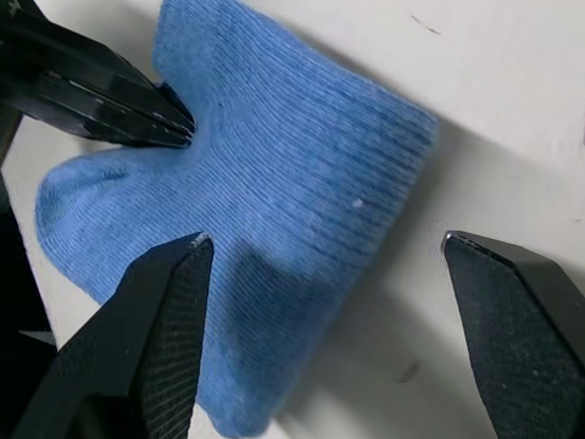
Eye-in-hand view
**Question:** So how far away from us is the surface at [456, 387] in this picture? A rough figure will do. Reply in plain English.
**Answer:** Somewhere near 97 millimetres.

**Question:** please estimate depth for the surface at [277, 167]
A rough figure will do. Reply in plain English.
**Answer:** 111 millimetres or so.

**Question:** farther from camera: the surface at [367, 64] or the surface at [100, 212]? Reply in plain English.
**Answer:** The surface at [100, 212].

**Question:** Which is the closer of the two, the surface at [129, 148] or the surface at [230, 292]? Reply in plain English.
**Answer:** The surface at [230, 292] is closest.

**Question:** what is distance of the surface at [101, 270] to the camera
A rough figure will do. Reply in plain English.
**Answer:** It's 147 millimetres away.

